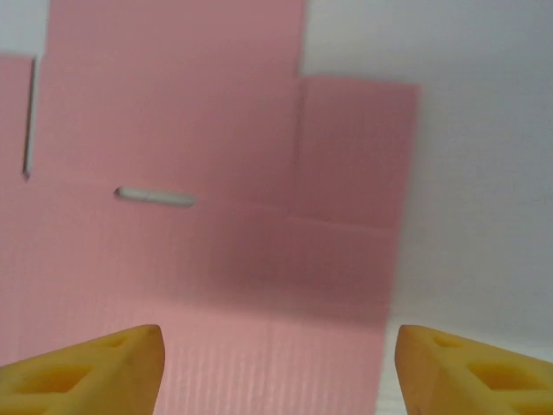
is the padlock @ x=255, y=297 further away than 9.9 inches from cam I can't spot any padlock.
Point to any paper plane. I'd need a view that shows the paper plane, and this one doesn't.
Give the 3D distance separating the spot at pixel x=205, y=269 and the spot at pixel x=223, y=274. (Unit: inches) Approximately 0.3 inches.
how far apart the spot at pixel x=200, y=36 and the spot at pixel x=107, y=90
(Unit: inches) Approximately 1.6 inches.
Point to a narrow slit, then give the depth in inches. x=29, y=116, 5.1 inches
